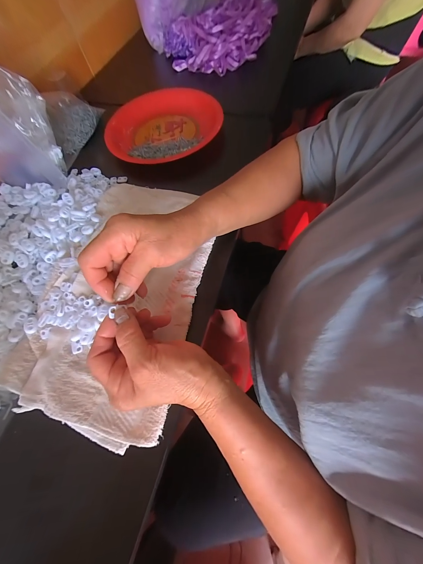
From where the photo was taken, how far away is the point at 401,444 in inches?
5.84

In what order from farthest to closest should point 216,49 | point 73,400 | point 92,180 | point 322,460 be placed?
point 216,49 → point 92,180 → point 73,400 → point 322,460

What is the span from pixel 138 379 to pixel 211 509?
1.498 feet

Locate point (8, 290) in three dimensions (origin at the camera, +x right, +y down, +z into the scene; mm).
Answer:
(-290, 12, 317)

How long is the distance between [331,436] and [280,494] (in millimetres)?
72

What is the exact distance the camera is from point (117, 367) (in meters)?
0.202

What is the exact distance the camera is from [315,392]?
202 mm

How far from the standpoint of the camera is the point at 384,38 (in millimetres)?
773

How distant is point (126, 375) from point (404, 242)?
0.836ft

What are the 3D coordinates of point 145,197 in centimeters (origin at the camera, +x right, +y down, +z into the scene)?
(-11.0, -14.1, 37.0)

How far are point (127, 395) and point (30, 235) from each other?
0.321 meters

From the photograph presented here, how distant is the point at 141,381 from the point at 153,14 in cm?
83.9

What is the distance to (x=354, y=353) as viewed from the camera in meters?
0.187

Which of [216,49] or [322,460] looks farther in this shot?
[216,49]

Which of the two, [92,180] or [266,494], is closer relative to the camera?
[266,494]

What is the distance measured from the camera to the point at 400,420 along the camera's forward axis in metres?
0.151

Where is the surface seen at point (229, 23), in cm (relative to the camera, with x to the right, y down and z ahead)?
(4.4, -61.6, 53.0)

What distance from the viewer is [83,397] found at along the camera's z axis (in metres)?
0.253

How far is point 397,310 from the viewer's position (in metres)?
0.169

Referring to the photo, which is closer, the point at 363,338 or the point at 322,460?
the point at 363,338

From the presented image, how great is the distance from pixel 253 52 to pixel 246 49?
2.0 centimetres

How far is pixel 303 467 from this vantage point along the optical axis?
22.1 cm

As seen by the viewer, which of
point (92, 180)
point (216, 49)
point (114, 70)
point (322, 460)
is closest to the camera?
point (322, 460)
